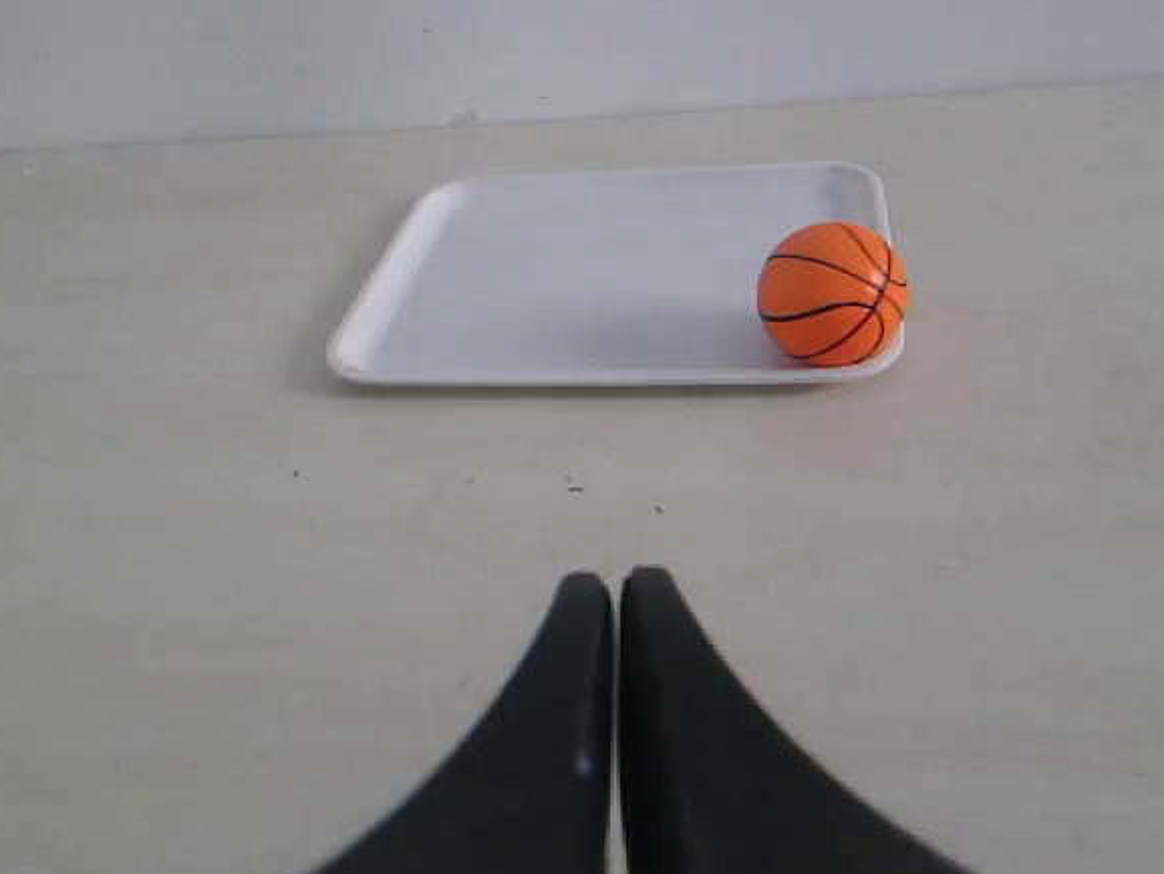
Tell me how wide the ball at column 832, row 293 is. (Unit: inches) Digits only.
2.3

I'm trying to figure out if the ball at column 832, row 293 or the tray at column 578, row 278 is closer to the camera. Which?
ball

